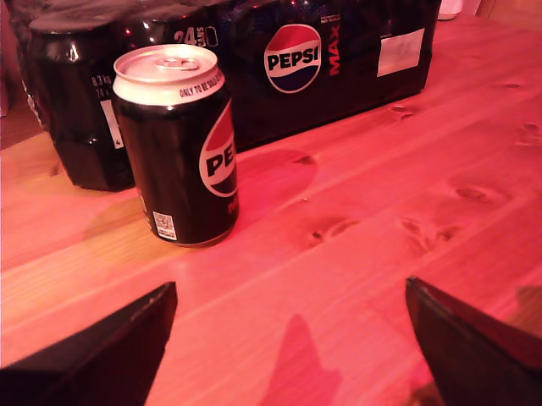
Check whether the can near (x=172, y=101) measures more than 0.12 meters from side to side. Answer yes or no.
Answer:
no
